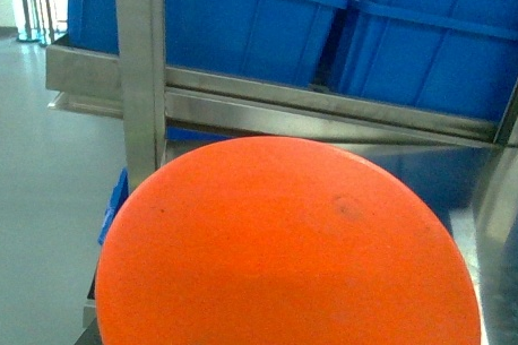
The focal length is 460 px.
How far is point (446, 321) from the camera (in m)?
0.063
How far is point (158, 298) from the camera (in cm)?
6.4
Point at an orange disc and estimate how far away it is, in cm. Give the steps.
Pixel: (290, 316)
Edge pixels: (96, 299), (475, 299)
Span in the image = 475 − 96 = 379 px
Real span ≈ 5.4 cm
Distance from the camera = focal length × real span / span in the image = 460 × 5.4 / 379 = 6.6 cm
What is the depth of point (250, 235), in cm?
6.6
